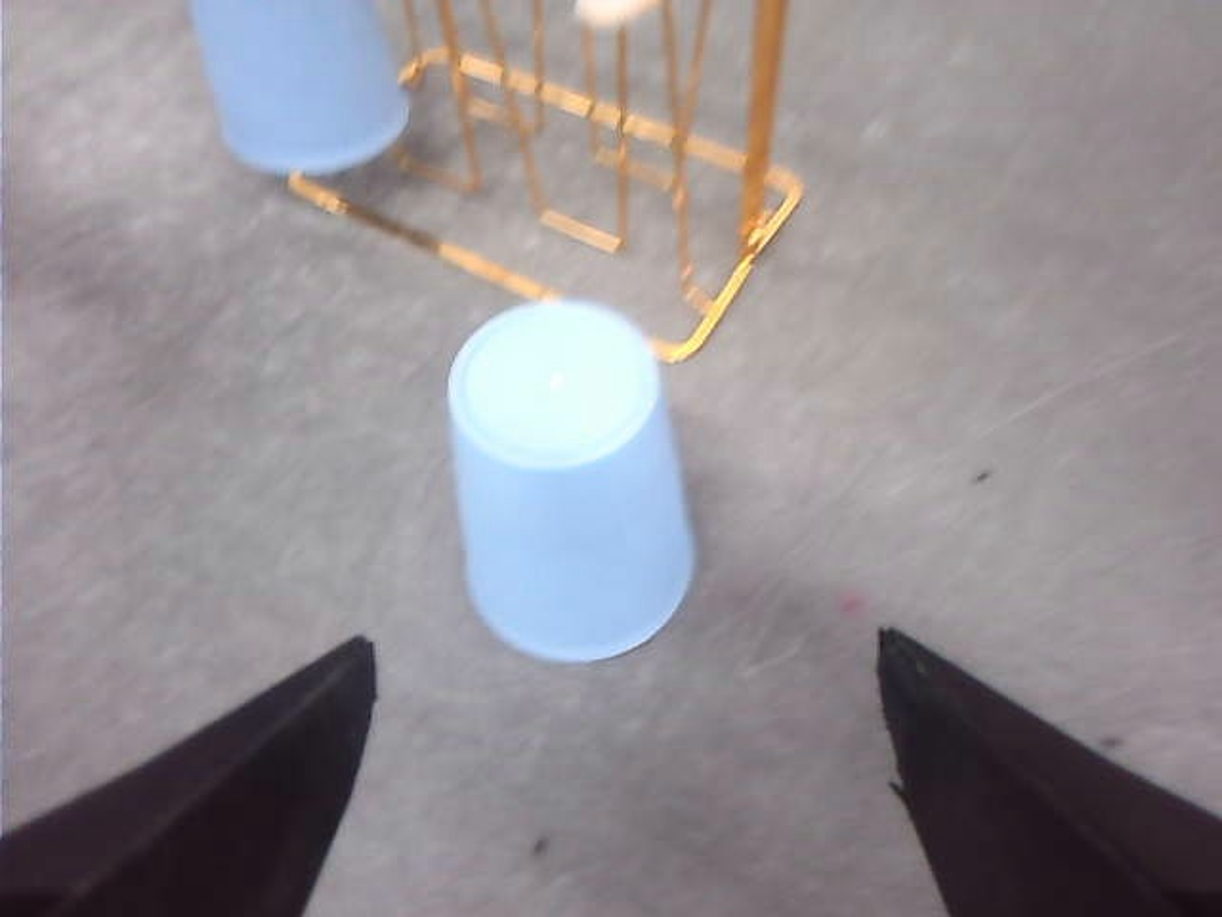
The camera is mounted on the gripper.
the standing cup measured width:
6.6 cm
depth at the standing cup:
22.1 cm
